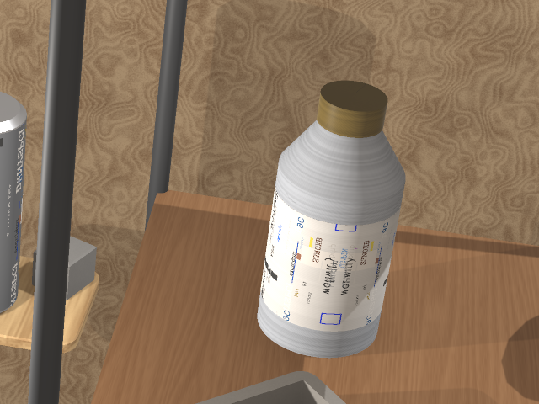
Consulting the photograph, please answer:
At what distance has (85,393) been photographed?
1555 millimetres

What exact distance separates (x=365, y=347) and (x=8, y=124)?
0.279 metres

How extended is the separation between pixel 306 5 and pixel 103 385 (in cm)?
70.4

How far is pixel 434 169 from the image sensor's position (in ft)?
4.788

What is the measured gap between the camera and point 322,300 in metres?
0.738

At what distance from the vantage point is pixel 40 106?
1.395 meters

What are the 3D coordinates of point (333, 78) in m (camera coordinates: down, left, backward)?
(-0.106, -0.055, -1.405)

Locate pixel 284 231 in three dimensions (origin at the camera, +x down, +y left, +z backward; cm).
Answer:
(1.3, -0.7, -73.3)

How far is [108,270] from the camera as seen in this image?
4.875ft

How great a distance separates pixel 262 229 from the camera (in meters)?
0.847

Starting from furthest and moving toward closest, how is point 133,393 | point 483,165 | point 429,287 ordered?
point 483,165, point 429,287, point 133,393

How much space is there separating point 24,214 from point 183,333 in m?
0.715

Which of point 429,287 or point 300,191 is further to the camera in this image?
point 429,287

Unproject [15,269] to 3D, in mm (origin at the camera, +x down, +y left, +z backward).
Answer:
(41, 154, -988)

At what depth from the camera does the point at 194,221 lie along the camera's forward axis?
0.845 meters

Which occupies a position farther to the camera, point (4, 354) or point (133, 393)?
point (4, 354)

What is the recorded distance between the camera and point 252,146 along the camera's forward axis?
1.432 m

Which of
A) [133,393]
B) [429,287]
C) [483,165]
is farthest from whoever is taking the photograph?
[483,165]

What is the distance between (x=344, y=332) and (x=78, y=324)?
291 millimetres

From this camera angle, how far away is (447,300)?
809mm

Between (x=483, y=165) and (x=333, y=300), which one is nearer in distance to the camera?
(x=333, y=300)

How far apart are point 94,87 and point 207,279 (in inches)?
24.33
